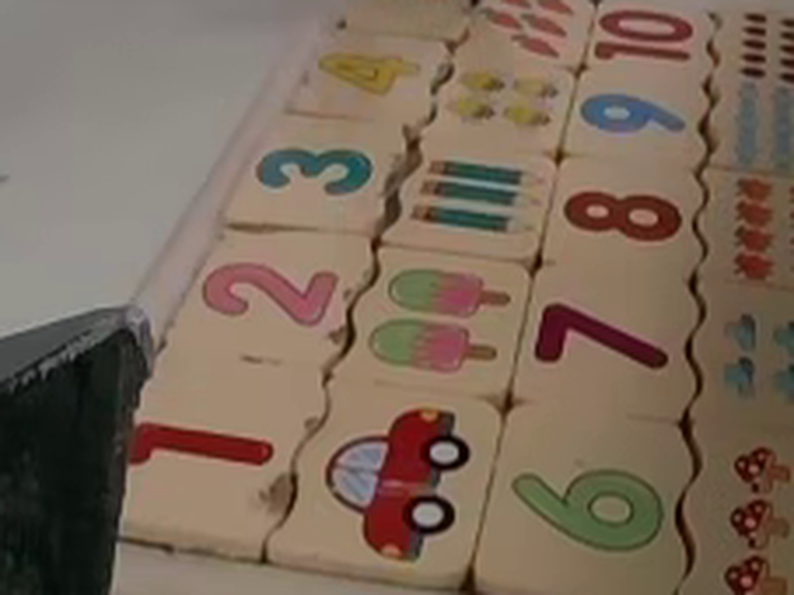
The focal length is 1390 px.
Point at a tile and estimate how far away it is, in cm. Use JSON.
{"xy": [582, 512], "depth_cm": 19.6}
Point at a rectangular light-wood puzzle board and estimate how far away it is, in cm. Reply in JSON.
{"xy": [536, 383], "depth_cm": 21.8}
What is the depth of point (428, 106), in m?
0.285
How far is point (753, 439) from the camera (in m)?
0.210
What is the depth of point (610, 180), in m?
0.266
